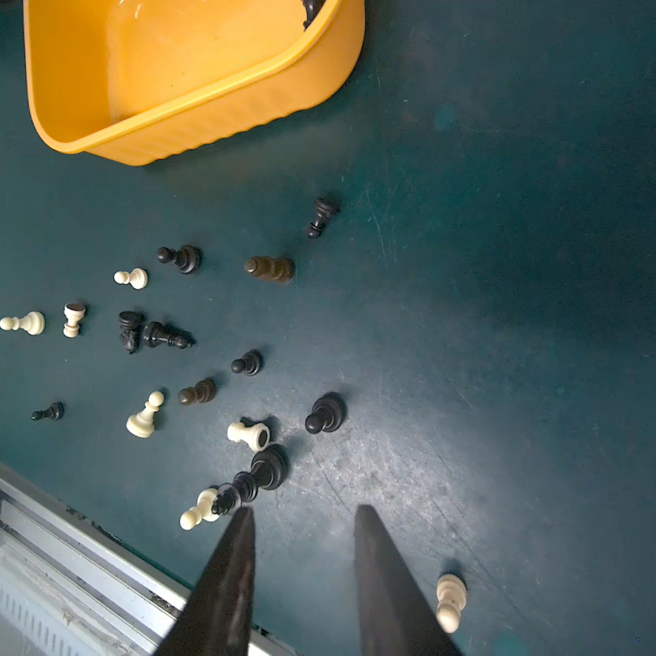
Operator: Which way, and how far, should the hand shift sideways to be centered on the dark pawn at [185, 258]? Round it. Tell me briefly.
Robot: Roughly 3 in to the left.
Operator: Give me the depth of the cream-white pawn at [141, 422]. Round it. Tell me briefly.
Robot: Around 12 in.
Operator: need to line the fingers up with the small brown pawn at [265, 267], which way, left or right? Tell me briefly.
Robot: Hmm, left.
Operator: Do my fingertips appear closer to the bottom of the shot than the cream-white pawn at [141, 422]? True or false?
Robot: True.
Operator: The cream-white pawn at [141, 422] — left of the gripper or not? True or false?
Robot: True.
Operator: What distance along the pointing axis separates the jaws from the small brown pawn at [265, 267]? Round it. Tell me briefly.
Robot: 6 in or so.
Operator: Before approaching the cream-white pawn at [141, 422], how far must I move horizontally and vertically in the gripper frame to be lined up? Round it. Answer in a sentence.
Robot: It's 5 in to the left and 4 in down in the gripper's frame.
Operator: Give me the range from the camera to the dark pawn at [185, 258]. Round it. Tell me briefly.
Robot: That's 11 in.
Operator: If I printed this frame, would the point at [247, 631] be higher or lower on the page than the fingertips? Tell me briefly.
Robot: In the frame, the point at [247, 631] appears lower than the fingertips.
